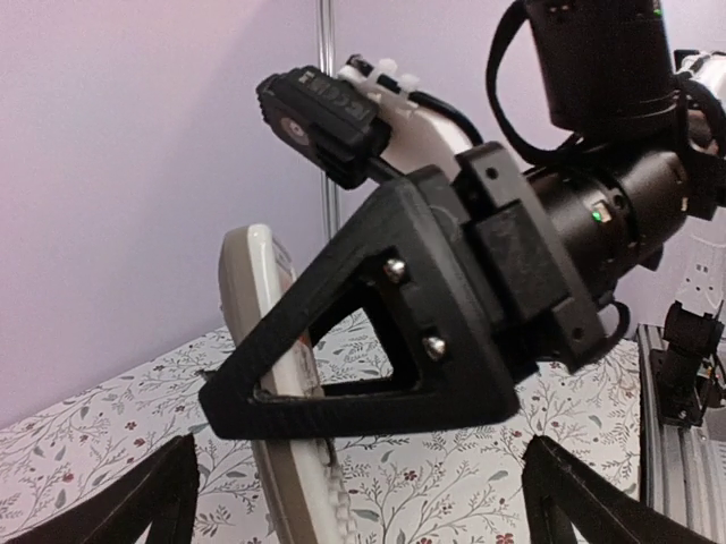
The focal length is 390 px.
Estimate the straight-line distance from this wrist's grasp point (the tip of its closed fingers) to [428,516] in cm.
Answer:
29.3

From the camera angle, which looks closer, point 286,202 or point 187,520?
point 187,520

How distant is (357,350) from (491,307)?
0.551 meters

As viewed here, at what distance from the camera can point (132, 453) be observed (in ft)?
1.227

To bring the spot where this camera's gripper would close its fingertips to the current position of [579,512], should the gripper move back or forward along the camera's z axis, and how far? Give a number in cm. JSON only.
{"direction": "back", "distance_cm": 3.1}

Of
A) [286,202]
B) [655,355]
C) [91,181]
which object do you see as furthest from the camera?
[286,202]

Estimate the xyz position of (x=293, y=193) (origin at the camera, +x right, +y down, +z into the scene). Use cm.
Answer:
(-14.8, -16.4, 84.4)

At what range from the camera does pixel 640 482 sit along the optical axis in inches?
12.30

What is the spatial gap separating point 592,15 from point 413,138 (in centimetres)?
7.8

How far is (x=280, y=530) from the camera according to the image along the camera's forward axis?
0.092 m

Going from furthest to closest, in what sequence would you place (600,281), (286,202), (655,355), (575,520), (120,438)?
(286,202) > (655,355) > (120,438) > (600,281) > (575,520)

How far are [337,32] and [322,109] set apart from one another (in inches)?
33.90

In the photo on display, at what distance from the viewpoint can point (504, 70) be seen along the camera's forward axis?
64.3cm

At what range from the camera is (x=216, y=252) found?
0.690 metres

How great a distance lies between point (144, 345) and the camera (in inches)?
22.95

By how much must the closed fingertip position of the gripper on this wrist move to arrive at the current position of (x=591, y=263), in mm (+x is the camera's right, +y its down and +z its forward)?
(75, -53, 16)

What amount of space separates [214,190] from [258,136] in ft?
0.497

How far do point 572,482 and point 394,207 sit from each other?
2.86 inches

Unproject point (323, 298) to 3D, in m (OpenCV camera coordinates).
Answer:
(-0.008, 0.007, 0.082)

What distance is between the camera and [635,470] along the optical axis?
31.5 centimetres

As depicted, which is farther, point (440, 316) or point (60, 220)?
point (60, 220)

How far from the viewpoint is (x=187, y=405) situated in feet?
1.554

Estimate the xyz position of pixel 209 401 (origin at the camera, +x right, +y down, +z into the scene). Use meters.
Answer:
(-0.035, 0.032, 0.082)

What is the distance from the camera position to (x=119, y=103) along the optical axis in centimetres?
48.0

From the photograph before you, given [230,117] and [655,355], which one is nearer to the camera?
[655,355]

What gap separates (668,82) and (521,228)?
91 millimetres

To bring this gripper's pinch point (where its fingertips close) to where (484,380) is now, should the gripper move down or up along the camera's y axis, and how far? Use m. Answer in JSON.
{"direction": "up", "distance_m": 0.029}
